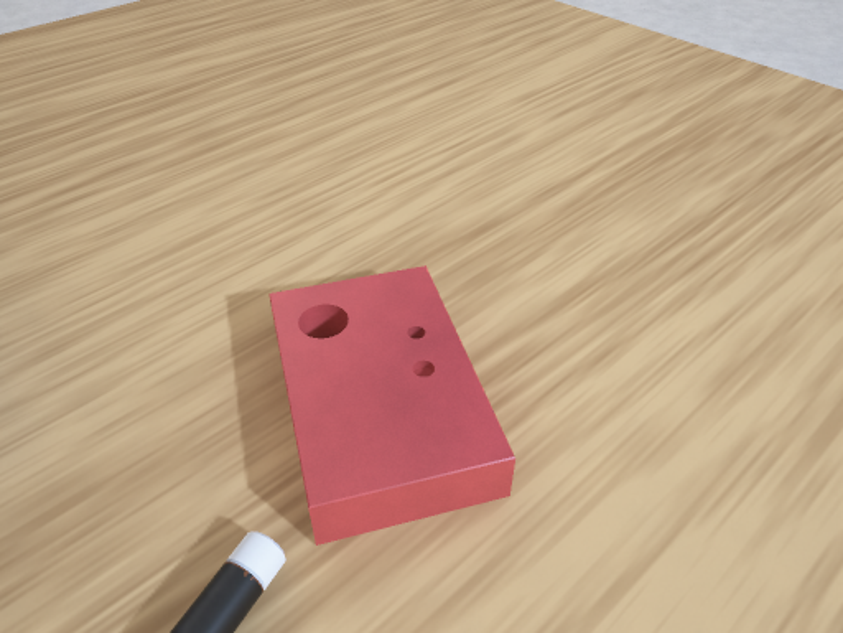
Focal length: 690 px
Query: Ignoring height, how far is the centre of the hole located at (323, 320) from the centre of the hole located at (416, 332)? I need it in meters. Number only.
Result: 0.038
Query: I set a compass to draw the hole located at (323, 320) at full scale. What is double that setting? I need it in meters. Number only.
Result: 0.020
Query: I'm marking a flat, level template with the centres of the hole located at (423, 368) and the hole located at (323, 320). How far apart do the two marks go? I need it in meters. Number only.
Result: 0.048
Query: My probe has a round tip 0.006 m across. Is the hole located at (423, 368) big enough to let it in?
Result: Yes
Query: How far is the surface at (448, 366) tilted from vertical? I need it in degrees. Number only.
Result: 90
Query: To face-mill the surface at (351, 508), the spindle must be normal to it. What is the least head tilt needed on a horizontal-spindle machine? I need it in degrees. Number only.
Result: 0
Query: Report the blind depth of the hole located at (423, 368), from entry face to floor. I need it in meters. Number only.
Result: 0.004
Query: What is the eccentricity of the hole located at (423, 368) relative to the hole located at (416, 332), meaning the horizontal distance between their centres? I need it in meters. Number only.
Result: 0.020
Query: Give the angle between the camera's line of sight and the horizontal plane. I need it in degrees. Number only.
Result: 42
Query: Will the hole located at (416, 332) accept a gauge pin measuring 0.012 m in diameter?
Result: No
